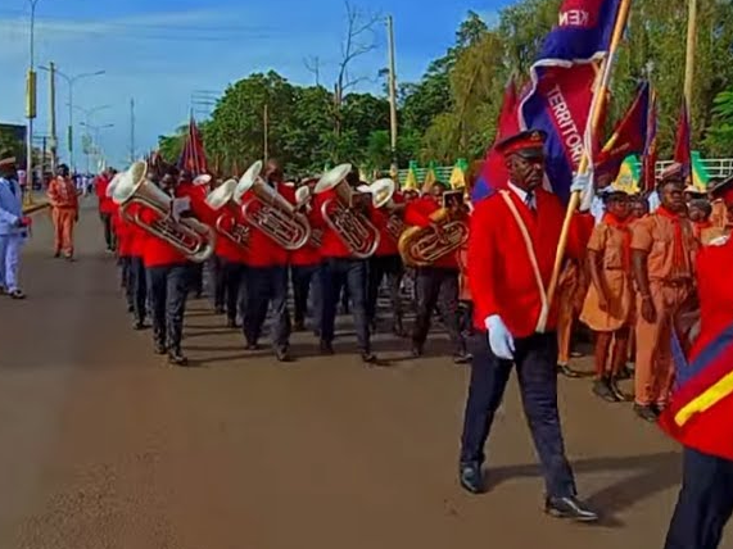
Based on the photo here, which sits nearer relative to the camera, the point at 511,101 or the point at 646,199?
the point at 511,101

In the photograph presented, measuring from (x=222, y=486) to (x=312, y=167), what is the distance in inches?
1271

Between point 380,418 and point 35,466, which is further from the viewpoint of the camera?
point 380,418

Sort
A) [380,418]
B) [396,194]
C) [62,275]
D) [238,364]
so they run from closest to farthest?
[380,418] < [238,364] < [396,194] < [62,275]

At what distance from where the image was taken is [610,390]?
775 centimetres

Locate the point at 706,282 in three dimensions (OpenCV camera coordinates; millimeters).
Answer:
(1217, 30, 3409)

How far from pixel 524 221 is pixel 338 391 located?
306cm

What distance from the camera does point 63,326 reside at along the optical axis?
10363mm

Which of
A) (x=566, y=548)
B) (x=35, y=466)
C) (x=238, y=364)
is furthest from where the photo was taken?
(x=238, y=364)

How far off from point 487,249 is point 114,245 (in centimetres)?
1485

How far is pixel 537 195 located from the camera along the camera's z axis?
16.4ft

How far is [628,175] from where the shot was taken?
51.2ft

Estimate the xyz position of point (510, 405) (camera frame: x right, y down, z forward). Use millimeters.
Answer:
(1083, 988, 7210)

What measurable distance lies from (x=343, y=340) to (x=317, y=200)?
1.66 m

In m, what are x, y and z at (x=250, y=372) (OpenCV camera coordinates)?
(-0.98, 0.83, 8.21)

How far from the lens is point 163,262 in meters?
8.60

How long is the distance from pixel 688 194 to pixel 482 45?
28247mm

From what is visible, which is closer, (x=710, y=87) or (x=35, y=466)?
(x=35, y=466)

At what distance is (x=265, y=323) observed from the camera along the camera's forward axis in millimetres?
10978

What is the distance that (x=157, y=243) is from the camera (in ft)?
28.0

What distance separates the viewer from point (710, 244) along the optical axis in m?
3.45

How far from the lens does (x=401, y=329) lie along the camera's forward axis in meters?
10.6

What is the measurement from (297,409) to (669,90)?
21749 millimetres
